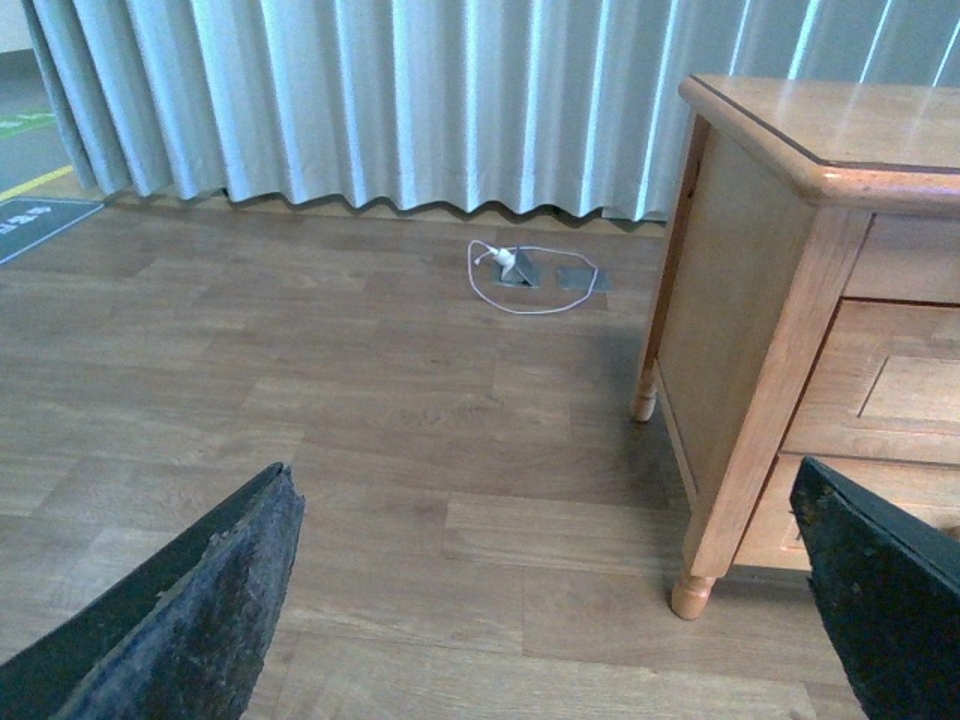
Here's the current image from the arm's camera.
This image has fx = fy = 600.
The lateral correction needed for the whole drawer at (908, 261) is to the right.
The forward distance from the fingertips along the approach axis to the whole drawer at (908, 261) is 12.3 inches.
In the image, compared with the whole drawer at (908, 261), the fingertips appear lower.
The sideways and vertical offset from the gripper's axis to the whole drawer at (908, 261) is 11.3 inches to the right and 2.9 inches down.
